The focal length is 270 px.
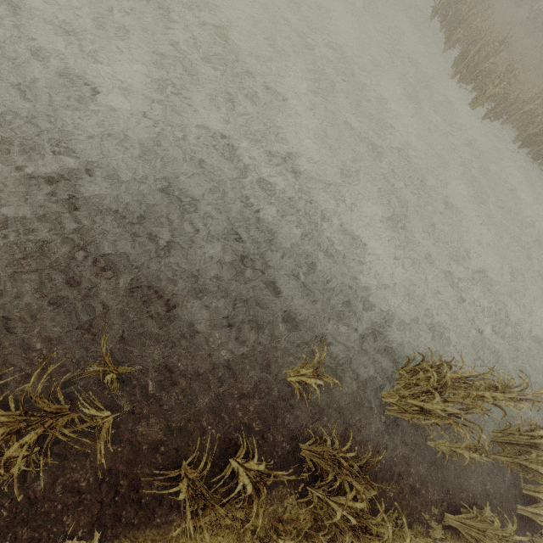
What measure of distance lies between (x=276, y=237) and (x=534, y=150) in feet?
52.5

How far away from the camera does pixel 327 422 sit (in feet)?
16.6

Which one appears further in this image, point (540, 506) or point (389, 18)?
point (389, 18)

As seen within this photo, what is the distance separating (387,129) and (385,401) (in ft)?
30.9

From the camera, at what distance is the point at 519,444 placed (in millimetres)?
5797

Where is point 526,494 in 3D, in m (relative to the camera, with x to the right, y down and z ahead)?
(5.75, 5.02, 6.12)

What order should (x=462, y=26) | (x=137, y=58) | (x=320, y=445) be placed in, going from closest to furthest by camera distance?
(x=320, y=445) < (x=137, y=58) < (x=462, y=26)

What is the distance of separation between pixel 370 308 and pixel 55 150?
7.36 meters

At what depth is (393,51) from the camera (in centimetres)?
1305

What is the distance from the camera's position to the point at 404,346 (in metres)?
6.49

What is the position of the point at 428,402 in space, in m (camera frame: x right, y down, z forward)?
(2.99, 2.49, 5.16)

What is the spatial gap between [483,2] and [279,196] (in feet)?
72.3

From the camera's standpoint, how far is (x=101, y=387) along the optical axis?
13.2 ft

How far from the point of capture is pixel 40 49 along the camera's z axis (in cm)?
590

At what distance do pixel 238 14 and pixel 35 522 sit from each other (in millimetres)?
13542

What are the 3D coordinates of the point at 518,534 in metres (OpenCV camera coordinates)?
(5.15, 5.47, 5.65)

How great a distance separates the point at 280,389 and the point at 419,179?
887cm

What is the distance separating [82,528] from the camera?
340 cm

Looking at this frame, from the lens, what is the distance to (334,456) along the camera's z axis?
150 inches

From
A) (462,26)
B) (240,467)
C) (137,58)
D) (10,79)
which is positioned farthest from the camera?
(462,26)

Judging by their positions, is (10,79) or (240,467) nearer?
(240,467)

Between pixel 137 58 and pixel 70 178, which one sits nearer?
pixel 70 178

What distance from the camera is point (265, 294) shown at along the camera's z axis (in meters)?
5.61
